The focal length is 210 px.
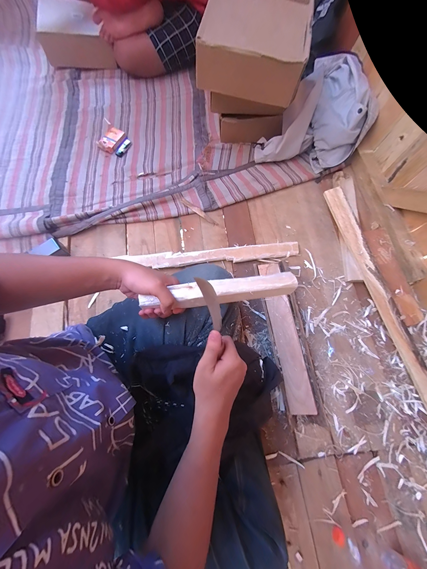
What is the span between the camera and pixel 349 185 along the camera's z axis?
2.275 feet

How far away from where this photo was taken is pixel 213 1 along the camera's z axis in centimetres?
52.3

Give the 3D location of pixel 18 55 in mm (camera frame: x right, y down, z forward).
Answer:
(-808, -949, 875)

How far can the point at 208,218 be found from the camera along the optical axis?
697 mm

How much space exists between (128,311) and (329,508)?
64.2 centimetres

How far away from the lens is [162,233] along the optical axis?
2.260 ft

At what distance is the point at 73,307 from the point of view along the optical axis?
613mm

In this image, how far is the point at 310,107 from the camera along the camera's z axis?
0.665 metres

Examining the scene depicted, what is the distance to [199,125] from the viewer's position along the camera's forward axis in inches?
32.17

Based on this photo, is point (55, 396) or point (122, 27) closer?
point (55, 396)

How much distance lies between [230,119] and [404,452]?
1.071m

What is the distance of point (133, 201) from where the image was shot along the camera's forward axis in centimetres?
69.7

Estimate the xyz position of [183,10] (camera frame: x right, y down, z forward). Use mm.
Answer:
(-111, -1005, 776)

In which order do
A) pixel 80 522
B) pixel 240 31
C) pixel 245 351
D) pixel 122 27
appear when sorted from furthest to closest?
pixel 122 27
pixel 240 31
pixel 245 351
pixel 80 522

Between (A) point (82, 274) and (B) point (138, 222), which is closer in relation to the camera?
(A) point (82, 274)

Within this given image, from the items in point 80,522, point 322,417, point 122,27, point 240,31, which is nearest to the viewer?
point 80,522

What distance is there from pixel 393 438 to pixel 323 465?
0.187 meters

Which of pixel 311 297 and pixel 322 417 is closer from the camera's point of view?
pixel 322 417

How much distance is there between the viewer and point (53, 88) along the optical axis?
2.763 feet

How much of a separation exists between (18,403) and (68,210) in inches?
26.83

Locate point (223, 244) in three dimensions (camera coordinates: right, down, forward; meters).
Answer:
(0.033, -0.129, 0.677)

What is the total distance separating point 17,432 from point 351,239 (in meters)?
0.757

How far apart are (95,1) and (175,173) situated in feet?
2.038
